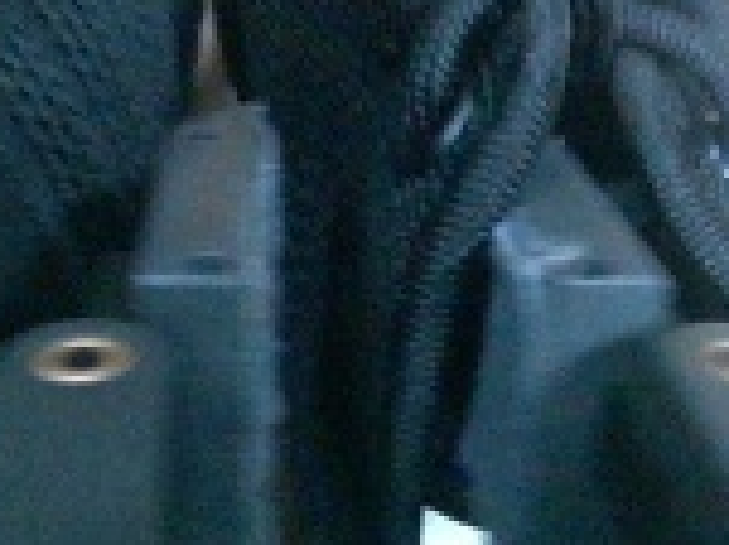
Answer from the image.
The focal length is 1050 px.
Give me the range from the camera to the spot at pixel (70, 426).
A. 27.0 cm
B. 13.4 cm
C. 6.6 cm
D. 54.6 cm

C

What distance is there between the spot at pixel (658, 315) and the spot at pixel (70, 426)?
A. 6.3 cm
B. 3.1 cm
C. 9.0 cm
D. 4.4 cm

D

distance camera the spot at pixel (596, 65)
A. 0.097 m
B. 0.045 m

A

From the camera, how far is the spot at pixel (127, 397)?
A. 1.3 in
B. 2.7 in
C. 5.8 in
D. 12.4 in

B

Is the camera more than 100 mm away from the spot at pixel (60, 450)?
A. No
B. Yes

A

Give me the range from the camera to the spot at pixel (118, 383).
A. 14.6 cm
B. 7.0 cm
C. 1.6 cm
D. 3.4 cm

B

